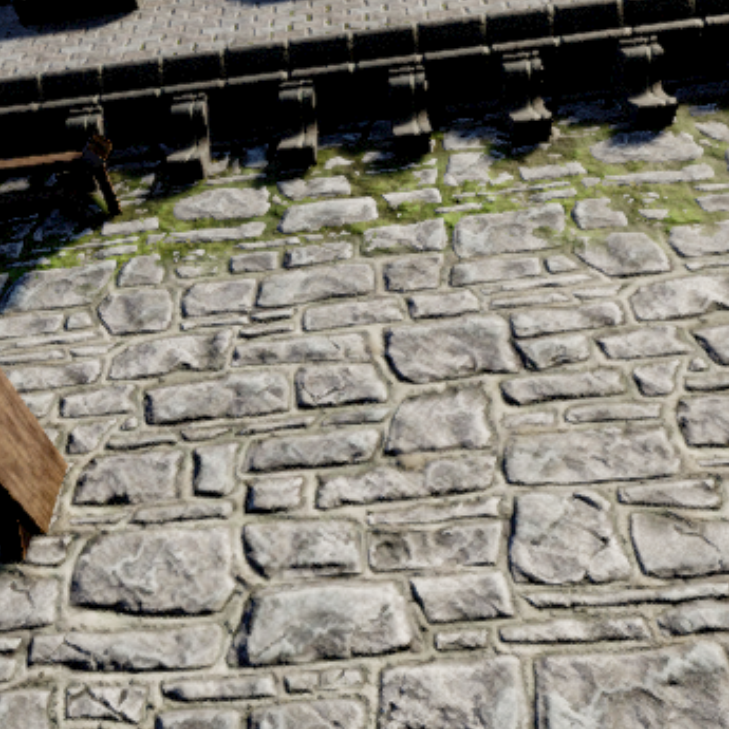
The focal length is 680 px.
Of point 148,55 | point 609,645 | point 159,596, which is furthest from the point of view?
point 148,55

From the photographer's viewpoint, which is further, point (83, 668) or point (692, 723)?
point (83, 668)

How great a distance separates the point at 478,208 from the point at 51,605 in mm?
4212

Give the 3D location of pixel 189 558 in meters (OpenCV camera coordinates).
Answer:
(-0.95, 1.05, 3.48)

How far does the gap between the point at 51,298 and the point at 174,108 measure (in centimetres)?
232

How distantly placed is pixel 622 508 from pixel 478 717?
4.49ft

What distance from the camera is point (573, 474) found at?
3.72 m

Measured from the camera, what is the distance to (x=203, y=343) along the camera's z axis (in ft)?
15.6

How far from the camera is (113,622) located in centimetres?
323

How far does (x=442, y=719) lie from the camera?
2790 millimetres

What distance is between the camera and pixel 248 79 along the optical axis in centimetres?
674

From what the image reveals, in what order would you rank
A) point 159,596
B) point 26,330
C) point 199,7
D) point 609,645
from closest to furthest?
1. point 609,645
2. point 159,596
3. point 26,330
4. point 199,7

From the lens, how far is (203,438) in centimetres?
411

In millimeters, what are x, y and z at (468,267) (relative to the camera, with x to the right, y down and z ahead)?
(727, -657, 5120)

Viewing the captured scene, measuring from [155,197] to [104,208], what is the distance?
1.50 feet

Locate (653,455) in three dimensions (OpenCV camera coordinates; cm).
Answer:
(158, 52, 377)

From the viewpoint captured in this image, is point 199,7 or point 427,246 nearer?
point 427,246

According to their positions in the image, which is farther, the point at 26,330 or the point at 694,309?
the point at 26,330

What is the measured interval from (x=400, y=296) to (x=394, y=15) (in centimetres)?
365

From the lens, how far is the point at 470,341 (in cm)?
455

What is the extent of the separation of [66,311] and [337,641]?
3.43 meters

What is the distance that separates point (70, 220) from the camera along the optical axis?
608 centimetres

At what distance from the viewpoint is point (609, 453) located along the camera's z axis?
3.81 metres
